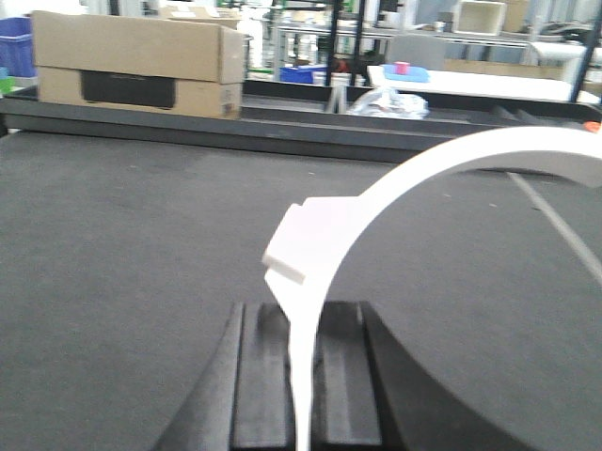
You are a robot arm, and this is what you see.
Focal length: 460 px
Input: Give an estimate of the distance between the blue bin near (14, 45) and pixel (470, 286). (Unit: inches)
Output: roughly 71.4 inches
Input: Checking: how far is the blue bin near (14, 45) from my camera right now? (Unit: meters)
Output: The depth is 1.733 meters.
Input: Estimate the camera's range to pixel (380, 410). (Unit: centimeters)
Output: Somewhere near 7.8 centimeters.
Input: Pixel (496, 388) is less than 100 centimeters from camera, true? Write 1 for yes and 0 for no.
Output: 1
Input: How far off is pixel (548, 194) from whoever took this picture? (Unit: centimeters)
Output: Roughly 102.9 centimeters.
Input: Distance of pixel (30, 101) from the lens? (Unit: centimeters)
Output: The camera is 111.2 centimeters from pixel (30, 101).
